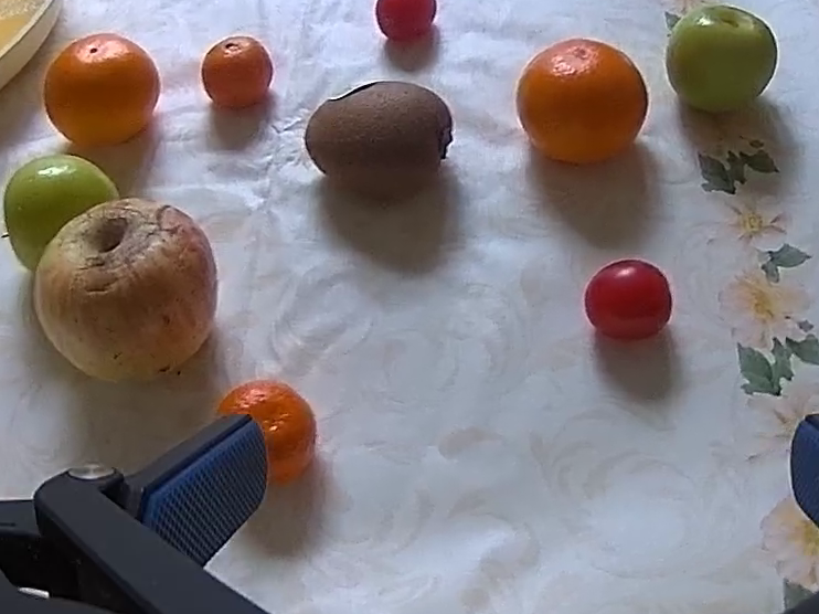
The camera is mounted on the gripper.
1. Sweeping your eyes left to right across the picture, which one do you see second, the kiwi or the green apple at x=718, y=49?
the green apple
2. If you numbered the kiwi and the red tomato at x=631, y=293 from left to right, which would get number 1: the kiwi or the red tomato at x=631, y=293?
the kiwi
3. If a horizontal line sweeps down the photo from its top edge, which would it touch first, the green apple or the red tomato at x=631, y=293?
the green apple
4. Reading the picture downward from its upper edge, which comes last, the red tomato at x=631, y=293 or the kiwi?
the red tomato
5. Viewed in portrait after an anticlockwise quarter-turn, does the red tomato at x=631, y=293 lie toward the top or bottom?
top
